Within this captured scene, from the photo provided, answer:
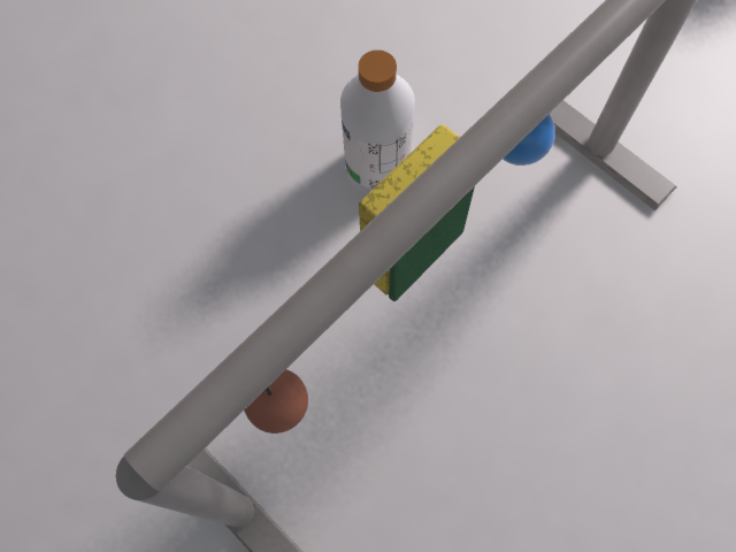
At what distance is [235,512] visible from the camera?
0.564 meters

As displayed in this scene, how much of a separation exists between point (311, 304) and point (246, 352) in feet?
0.132

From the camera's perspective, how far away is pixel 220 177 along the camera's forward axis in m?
0.760

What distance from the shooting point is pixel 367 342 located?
0.701 meters

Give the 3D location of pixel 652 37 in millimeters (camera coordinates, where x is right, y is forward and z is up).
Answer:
(213, 587, 179)

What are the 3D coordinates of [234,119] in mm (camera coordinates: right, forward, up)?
(-134, 783, 157)

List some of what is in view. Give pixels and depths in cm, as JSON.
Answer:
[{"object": "bottle", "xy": [376, 120], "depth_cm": 63.6}, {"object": "ball", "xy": [280, 405], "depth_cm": 45.9}]

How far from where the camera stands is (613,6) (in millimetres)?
459

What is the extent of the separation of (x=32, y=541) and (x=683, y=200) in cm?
65.4

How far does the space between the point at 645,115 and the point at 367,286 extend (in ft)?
1.603

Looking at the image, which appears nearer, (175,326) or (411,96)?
(411,96)

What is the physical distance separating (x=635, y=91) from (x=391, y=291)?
0.290 m

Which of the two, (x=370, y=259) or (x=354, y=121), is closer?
(x=370, y=259)

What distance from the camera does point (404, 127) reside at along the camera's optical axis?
65.1 cm

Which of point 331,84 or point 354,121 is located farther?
point 331,84

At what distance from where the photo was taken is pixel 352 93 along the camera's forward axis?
636 millimetres

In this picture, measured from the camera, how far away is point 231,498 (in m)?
0.544

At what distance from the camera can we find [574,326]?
703mm
